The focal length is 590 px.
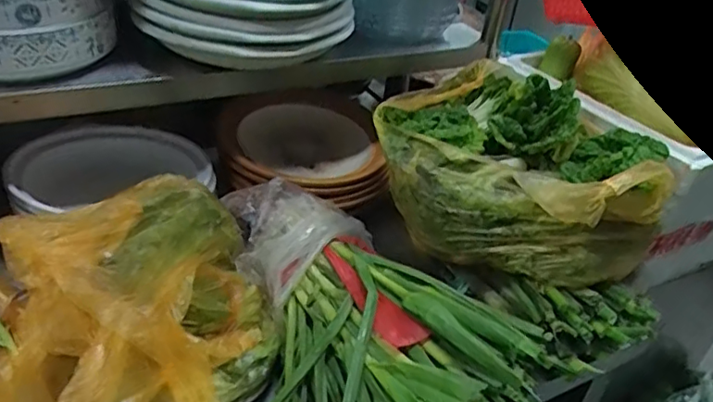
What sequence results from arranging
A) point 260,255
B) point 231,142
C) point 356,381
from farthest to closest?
point 231,142, point 260,255, point 356,381

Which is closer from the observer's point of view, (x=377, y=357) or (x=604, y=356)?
(x=377, y=357)

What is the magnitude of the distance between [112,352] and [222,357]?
0.17 meters

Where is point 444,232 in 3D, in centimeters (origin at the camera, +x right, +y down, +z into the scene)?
(13.0, 4.8, 87.8)

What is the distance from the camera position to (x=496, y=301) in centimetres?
97.1

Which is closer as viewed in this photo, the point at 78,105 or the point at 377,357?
the point at 377,357

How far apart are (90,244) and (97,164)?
0.44 meters

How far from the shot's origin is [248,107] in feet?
3.79

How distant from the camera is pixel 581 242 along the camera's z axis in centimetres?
84.5

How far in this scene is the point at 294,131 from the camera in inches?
47.83

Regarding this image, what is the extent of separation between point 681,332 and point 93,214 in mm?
1380

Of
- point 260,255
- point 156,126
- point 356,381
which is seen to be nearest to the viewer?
point 356,381

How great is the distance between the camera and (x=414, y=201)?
892 millimetres

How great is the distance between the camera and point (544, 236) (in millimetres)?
844

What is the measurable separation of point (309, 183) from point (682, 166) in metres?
0.58

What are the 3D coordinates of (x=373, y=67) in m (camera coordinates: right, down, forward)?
(0.032, -0.253, 1.115)

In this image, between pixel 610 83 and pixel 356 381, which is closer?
pixel 356 381

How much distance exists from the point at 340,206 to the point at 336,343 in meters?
0.36

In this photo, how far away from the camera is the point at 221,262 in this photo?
30.40 inches

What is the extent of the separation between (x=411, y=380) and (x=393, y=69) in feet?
2.18

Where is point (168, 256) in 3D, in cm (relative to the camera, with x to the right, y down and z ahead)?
(-22.6, 6.6, 70.8)

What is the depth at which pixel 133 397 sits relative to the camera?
2.100 ft

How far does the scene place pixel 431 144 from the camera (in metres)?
0.85
